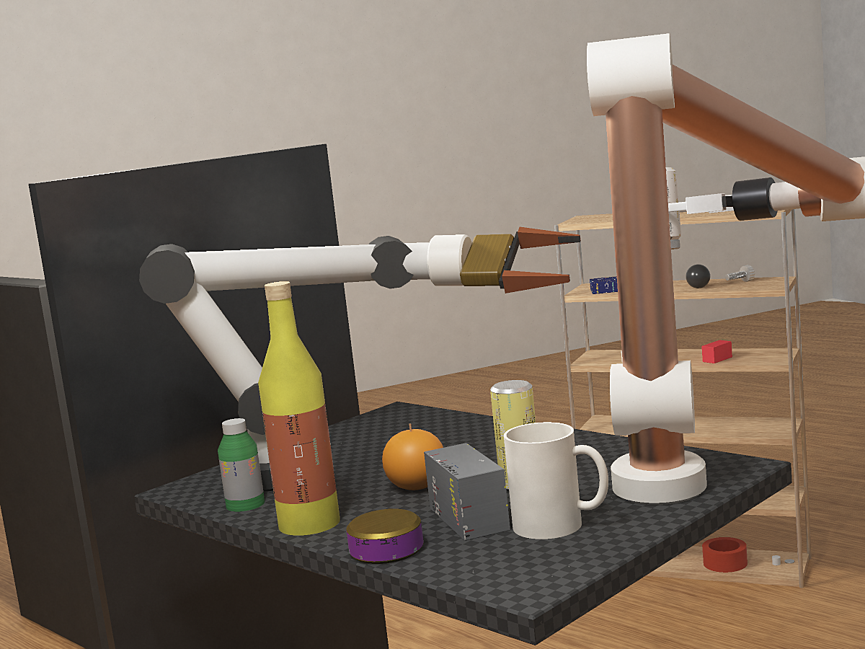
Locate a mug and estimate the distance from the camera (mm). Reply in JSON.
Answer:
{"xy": [548, 479], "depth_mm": 1281}

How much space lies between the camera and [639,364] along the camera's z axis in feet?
4.452

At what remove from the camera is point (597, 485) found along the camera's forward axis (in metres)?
1.447

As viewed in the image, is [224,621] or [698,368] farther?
[698,368]

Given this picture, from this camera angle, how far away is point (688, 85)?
1.363 m

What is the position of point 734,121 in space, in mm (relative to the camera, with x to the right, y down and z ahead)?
(372, -249, 1419)

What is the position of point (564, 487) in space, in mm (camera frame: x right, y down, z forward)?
(148, 182, 1289)

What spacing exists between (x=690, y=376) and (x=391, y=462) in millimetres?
394

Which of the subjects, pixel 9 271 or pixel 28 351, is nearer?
pixel 28 351

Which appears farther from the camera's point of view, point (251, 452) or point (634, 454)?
point (251, 452)

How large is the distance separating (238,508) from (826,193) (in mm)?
896

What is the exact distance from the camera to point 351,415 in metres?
2.043

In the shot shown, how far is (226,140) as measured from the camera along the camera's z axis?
15.422ft

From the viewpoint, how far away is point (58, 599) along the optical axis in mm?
2867

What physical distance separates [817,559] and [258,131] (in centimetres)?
285.9

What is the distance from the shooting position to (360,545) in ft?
4.186

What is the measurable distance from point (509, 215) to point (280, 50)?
125.3cm

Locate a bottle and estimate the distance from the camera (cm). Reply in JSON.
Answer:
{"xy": [240, 467], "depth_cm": 148.5}

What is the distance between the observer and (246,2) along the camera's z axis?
4651 millimetres
